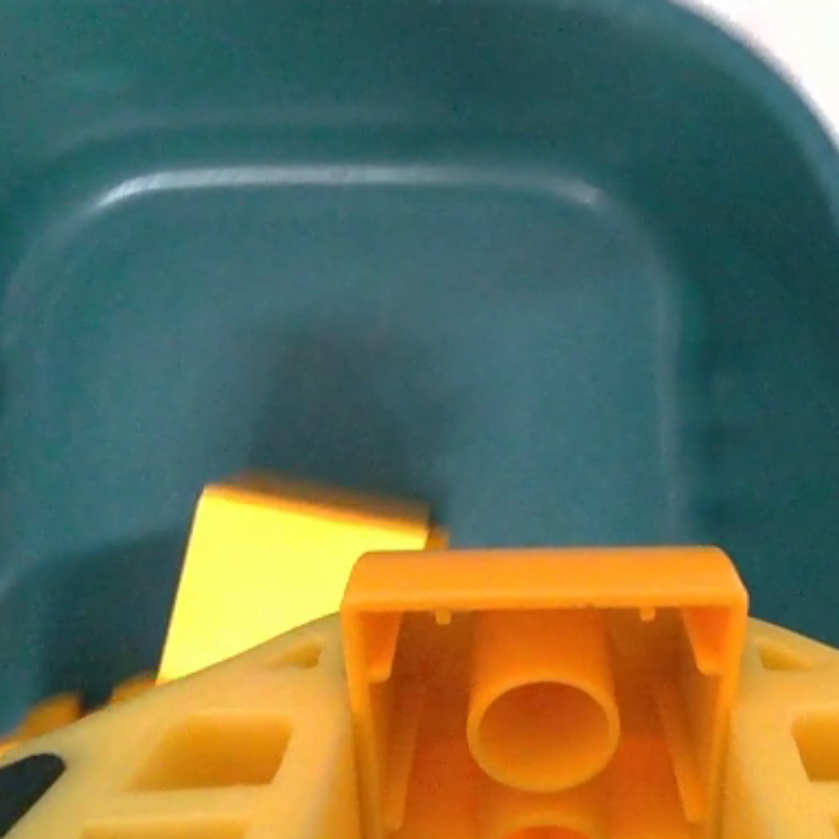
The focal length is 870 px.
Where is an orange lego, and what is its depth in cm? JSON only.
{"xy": [544, 695], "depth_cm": 7.7}
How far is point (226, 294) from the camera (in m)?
0.17
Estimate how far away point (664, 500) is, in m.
0.18
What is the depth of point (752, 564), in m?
0.17
